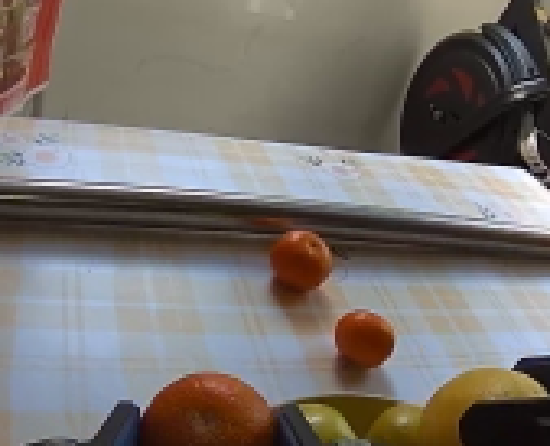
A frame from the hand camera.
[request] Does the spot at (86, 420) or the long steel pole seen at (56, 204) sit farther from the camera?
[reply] The long steel pole seen at (56, 204).
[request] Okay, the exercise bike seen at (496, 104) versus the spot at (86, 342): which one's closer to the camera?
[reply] The spot at (86, 342).
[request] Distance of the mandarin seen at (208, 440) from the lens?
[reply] 12.8 cm.
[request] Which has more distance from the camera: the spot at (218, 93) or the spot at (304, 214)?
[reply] The spot at (218, 93).
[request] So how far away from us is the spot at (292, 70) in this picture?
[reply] 159.0 cm.
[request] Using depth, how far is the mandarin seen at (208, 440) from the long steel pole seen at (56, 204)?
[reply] 27.0 cm.
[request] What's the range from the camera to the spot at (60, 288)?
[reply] 32.5 cm.
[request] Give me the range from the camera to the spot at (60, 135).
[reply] 47.8 cm.
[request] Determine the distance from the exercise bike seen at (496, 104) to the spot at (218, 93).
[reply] 71.4 cm.
